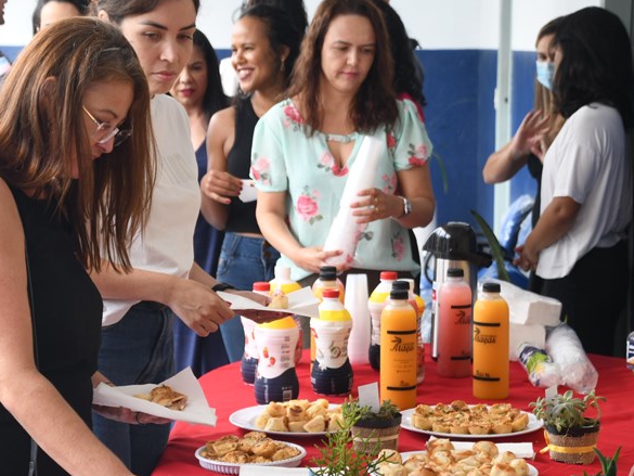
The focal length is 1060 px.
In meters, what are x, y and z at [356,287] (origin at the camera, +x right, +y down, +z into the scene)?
(0.09, 0.12, 2.56)

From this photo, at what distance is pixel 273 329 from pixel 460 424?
1.48 ft

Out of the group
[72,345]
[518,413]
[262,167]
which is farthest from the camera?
[262,167]

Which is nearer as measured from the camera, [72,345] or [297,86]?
[72,345]

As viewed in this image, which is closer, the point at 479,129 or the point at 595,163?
the point at 595,163

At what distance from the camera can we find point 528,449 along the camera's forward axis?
73.6 inches

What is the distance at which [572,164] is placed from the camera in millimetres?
3623

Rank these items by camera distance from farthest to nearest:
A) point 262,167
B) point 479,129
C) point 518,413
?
point 479,129 > point 262,167 > point 518,413

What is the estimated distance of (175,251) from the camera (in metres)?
2.29

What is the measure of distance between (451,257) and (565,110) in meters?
1.33

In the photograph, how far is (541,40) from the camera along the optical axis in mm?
4226

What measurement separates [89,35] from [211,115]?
2.42m

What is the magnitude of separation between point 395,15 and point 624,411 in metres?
2.26

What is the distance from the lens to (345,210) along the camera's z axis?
298cm

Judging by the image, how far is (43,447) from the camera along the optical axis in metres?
1.45

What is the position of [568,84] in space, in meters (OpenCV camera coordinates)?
(0.87, -0.53, 3.69)

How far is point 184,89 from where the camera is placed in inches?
156

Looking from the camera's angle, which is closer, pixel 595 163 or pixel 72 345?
pixel 72 345

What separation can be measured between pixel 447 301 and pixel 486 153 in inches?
225

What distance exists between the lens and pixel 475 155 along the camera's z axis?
27.5 ft

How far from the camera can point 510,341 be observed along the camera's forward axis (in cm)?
257

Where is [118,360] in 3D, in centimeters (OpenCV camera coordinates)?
(-41, 26, 220)

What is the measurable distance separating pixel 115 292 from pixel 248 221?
148 centimetres
